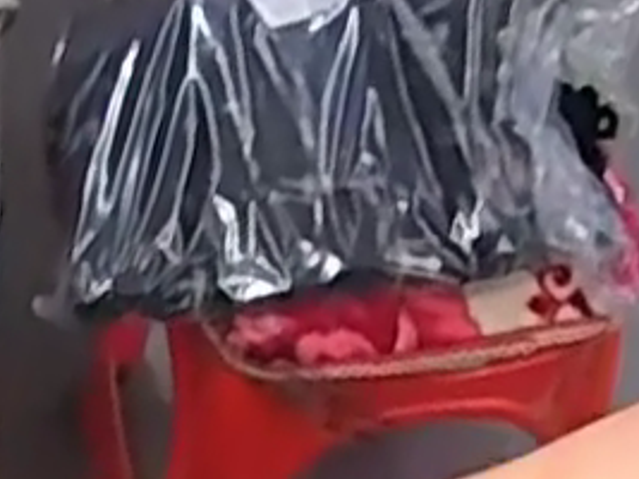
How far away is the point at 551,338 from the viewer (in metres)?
0.875

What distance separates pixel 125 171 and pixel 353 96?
14.4cm

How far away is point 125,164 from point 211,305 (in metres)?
0.098

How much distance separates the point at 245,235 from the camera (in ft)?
2.672

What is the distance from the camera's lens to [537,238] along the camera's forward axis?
2.838 ft

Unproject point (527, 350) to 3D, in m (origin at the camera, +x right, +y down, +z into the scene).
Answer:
(0.122, 0.066, 0.875)

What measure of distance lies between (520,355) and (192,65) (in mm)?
261

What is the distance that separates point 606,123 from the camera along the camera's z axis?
0.953m

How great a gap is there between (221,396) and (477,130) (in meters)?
0.259

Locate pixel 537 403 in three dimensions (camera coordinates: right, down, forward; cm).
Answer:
(13.6, 10.3, 93.5)

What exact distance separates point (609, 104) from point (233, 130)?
9.91 inches

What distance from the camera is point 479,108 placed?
0.901m

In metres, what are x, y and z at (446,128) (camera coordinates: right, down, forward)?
(0.077, -0.068, 0.903)

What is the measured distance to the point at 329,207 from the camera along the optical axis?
0.832 metres

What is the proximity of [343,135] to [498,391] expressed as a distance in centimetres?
18.5

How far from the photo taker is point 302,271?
32.16 inches

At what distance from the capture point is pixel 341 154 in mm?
862

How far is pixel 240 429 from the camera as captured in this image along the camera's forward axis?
101.0 cm
